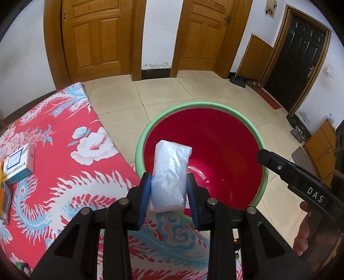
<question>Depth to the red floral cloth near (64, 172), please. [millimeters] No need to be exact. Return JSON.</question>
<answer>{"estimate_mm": 127}</answer>
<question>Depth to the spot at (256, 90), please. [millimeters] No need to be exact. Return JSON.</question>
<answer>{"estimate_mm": 1778}</answer>
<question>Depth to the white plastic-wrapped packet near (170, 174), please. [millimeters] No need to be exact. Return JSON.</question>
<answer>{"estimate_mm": 115}</answer>
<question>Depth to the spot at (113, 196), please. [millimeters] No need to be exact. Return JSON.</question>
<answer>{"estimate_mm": 123}</answer>
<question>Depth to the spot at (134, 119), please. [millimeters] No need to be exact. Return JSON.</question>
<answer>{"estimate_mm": 970}</answer>
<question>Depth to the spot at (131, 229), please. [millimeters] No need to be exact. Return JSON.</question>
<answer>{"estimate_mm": 65}</answer>
